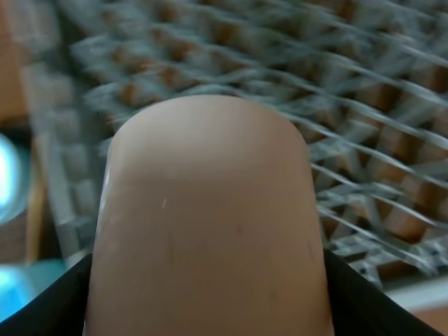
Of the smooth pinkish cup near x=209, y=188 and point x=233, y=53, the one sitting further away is point x=233, y=53.
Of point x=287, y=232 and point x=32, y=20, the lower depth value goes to point x=287, y=232.
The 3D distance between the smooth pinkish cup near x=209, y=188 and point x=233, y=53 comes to 30cm.
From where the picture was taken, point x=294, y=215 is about 8cm away.
